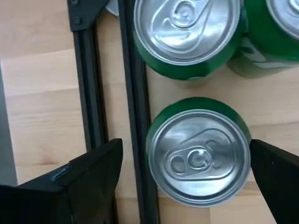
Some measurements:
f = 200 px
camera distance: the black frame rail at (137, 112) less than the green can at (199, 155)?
Nope

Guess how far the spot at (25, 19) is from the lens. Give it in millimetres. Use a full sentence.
The camera sees the spot at (25, 19) at a depth of 273 mm.

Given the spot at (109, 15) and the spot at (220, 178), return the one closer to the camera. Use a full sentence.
In the comparison between the spot at (109, 15) and the spot at (220, 178), the closer to the camera is the spot at (220, 178).

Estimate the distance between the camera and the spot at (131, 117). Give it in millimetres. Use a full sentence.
Relative to the camera, the spot at (131, 117) sits at a depth of 241 mm.

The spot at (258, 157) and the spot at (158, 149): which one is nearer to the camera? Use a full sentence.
Between the spot at (258, 157) and the spot at (158, 149), the one that comes first in depth is the spot at (258, 157).

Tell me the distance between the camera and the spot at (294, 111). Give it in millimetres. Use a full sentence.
The range from the camera to the spot at (294, 111) is 208 mm.

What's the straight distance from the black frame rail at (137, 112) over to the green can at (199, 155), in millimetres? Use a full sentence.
Going straight from the black frame rail at (137, 112) to the green can at (199, 155) covers 138 mm.

